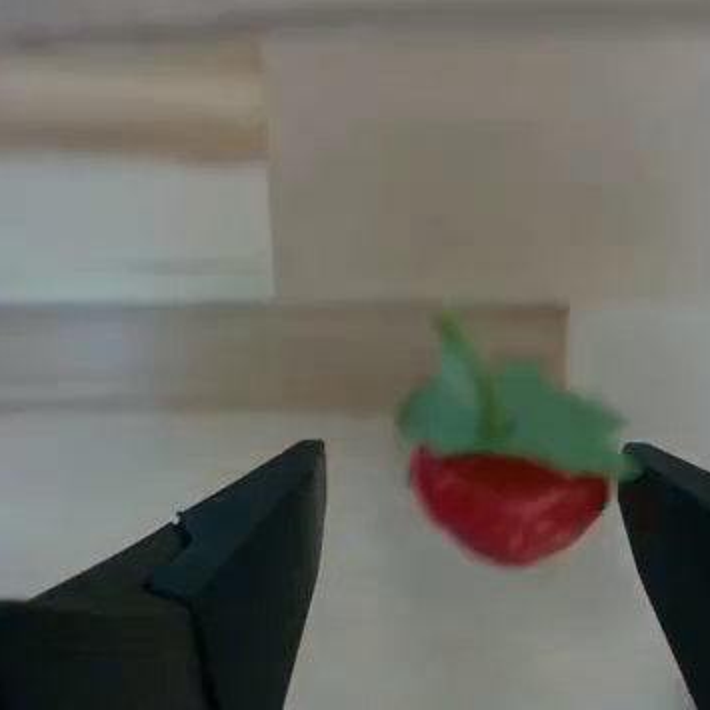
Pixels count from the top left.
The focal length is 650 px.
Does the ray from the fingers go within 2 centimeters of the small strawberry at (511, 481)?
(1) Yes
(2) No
1
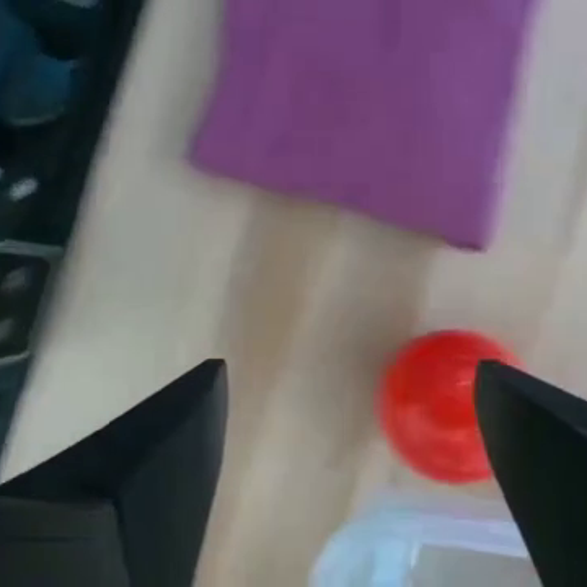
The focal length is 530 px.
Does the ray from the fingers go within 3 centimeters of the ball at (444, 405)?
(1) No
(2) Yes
1
